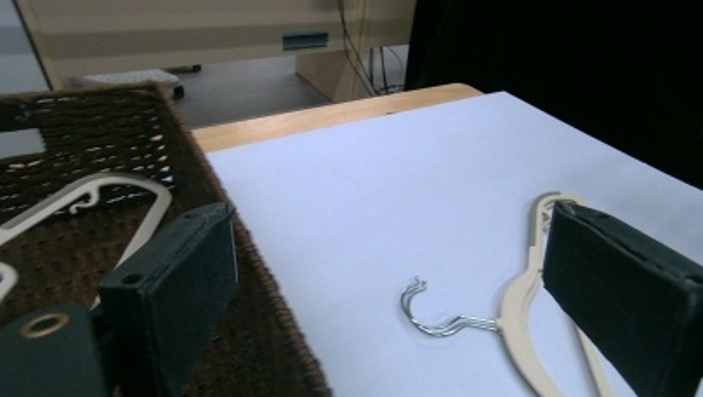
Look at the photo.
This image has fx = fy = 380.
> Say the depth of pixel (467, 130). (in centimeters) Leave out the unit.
58.0
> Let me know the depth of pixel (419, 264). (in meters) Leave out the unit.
0.353
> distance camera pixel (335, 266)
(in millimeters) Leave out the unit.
339
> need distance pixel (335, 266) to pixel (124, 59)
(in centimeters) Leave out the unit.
128.9
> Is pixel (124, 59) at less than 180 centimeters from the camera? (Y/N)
Y
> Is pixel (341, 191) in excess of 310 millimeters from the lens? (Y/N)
Y
